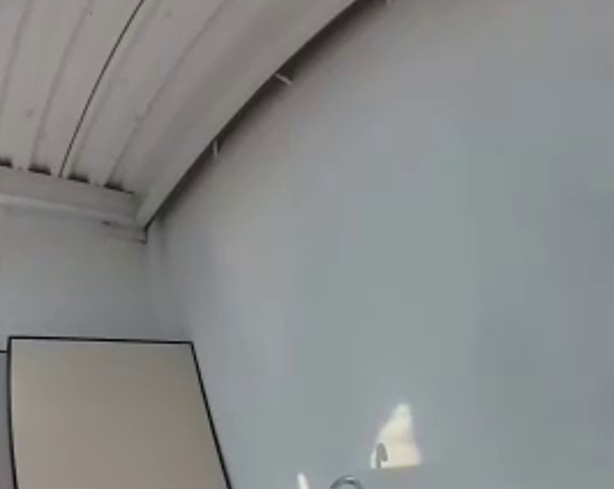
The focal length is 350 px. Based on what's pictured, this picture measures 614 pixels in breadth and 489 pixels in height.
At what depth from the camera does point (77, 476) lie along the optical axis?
996mm

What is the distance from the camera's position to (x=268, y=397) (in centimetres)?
130.6

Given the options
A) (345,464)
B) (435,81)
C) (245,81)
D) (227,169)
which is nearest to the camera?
(345,464)

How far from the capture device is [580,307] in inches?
26.94

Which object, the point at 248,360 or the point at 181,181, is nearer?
the point at 248,360

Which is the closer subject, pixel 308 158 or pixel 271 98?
pixel 308 158

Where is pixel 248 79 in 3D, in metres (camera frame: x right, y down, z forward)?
(-0.268, -0.780, 1.663)

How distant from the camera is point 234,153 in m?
1.93

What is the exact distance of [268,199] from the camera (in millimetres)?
1614

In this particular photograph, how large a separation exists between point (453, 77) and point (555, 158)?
1.471ft

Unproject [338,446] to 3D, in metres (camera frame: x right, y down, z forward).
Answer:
(0.106, 0.667, 1.021)

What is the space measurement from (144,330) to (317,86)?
1.66m

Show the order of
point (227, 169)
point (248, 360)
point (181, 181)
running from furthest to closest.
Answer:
point (181, 181) > point (227, 169) > point (248, 360)

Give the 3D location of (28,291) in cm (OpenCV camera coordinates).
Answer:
(-156.6, 16.0, 168.2)

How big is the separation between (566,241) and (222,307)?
1.44 m

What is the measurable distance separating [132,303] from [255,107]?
4.475 feet

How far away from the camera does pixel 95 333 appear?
5.929ft

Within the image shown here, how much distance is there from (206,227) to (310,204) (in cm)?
79.0

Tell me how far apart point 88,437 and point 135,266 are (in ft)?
4.29

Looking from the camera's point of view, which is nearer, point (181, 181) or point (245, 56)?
point (245, 56)

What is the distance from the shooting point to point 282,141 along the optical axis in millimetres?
1651

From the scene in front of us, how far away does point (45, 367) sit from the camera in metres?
1.23

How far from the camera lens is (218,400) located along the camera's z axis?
155.0 centimetres
